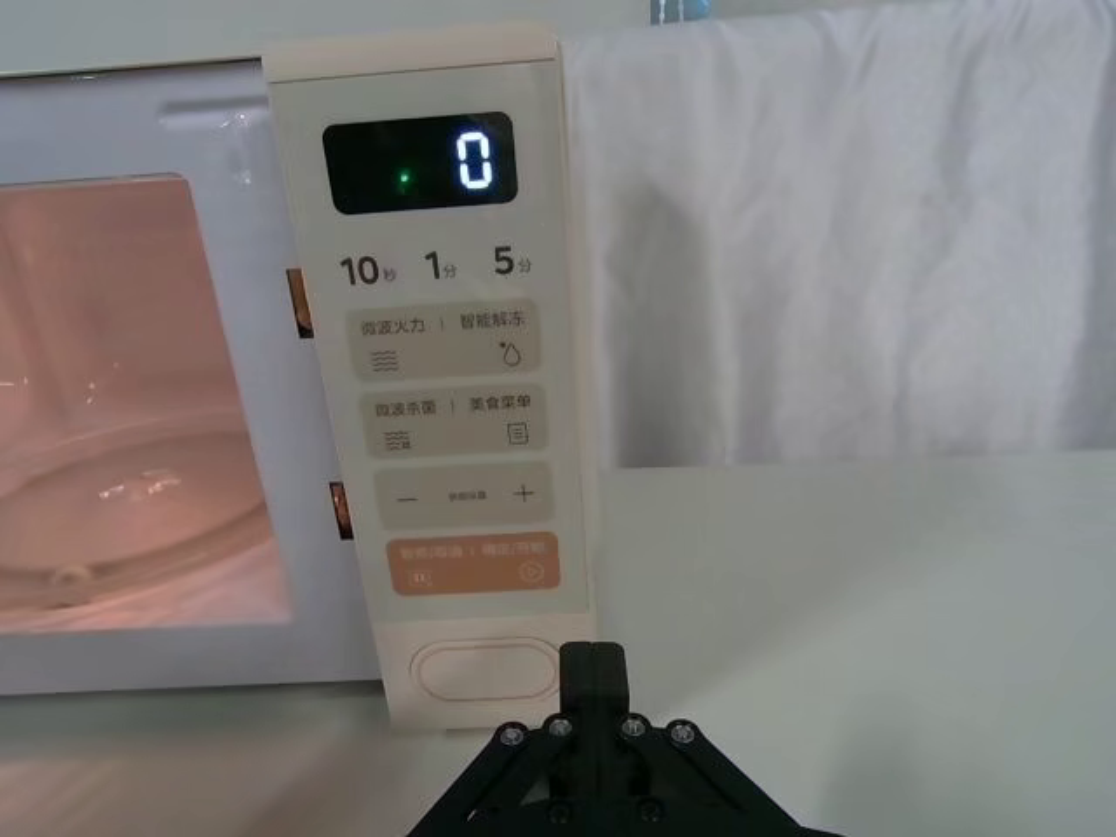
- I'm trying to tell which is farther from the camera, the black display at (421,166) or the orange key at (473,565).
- I think the orange key.
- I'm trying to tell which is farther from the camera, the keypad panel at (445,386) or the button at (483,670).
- I think the button.
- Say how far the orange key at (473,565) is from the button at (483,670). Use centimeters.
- Roughly 4.6 cm.
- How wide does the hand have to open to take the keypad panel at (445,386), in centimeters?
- It's about 8.0 cm across.
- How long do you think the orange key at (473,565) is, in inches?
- 2.3 in.
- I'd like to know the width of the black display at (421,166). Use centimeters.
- Around 2.4 cm across.
